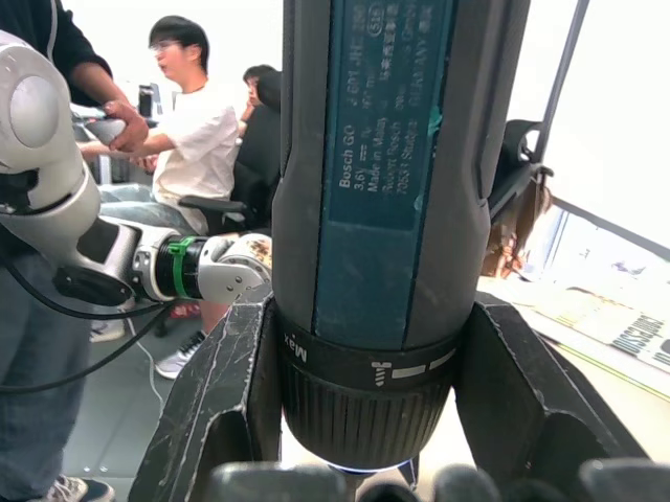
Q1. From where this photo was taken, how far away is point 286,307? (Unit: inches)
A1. 2.9 inches

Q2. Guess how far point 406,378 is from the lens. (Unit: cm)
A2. 6.9 centimeters

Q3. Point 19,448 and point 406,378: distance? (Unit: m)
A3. 1.027 meters

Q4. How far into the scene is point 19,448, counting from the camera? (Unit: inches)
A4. 31.1 inches

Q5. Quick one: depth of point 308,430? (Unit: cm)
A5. 8.2 centimeters

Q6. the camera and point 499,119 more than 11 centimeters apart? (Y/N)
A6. N

